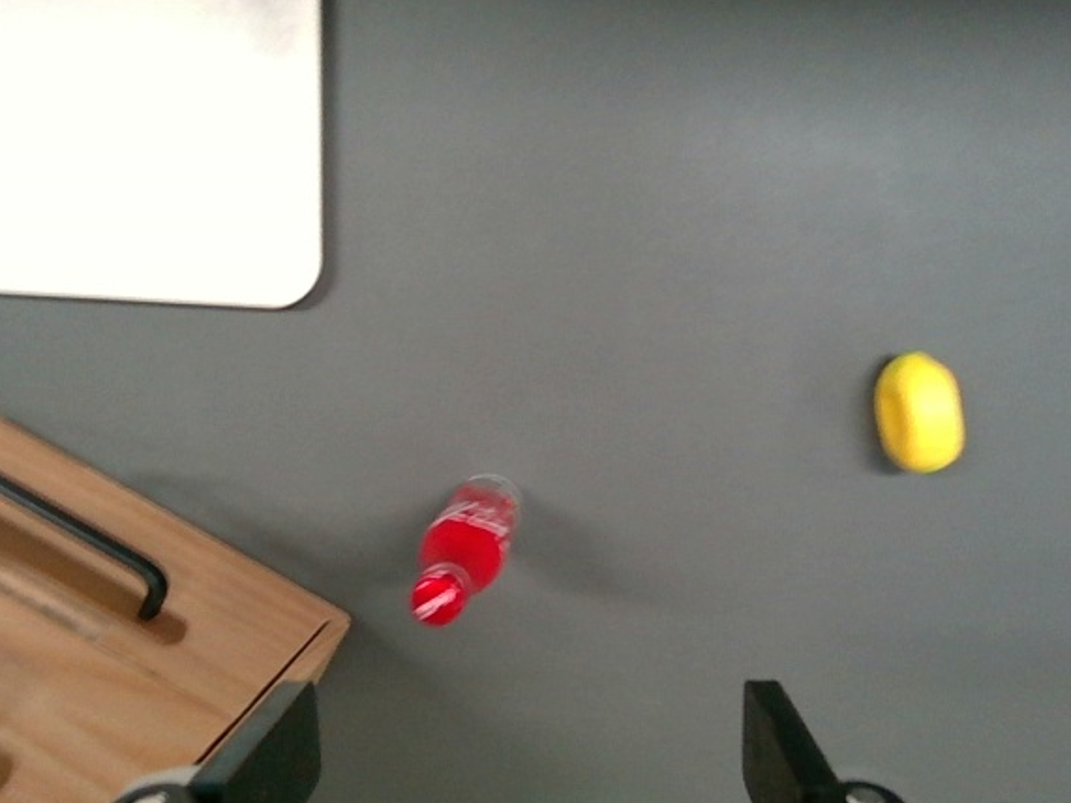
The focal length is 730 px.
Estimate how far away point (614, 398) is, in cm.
54.2
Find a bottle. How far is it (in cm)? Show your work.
Pixel: (466, 548)
Endpoints: (426, 531), (500, 568)
Span in pixels = sqrt((500 - 426)^2 + (568 - 531)^2) = 83 px
Real span ≈ 5.1 cm
Depth = focal length * real span / span in pixels = 730 * 5.1 / 83 = 44.9 cm
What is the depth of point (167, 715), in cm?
38.5
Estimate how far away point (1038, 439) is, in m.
0.543
